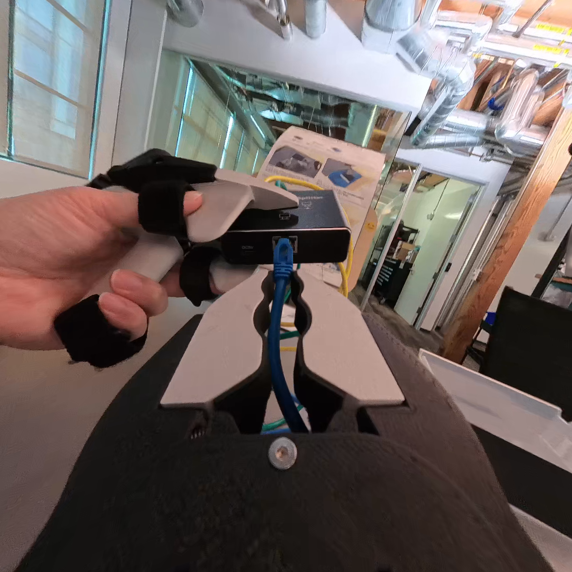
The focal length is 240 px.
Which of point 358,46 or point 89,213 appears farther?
point 358,46

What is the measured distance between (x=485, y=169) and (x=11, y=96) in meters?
5.384

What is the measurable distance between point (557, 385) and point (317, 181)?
3.260 feet

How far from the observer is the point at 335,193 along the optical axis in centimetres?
18.1

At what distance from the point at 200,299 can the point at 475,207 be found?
15.101 ft

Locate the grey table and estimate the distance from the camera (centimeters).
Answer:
(62, 418), 22.7 centimeters

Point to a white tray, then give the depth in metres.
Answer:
[495,411], 0.405 metres

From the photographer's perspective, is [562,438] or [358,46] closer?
[562,438]

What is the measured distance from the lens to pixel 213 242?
7.23 inches

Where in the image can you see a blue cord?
(275,325)

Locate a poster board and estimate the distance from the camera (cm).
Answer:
[340,167], 59.7 cm

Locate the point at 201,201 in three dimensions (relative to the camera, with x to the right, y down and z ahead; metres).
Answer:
(-0.050, -0.050, 0.140)

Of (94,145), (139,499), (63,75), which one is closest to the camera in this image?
(139,499)

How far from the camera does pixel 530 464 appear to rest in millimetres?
281

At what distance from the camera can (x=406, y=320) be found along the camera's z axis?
14.307ft

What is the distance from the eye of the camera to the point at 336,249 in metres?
0.152

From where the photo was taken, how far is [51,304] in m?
0.123

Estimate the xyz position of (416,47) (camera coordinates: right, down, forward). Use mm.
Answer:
(1150, -2111, 2122)

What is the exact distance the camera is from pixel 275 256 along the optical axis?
135 millimetres

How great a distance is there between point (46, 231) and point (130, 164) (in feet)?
0.204

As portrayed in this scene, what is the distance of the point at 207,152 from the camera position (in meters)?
4.845

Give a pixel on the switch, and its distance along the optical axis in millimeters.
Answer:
[312,213], 160 millimeters
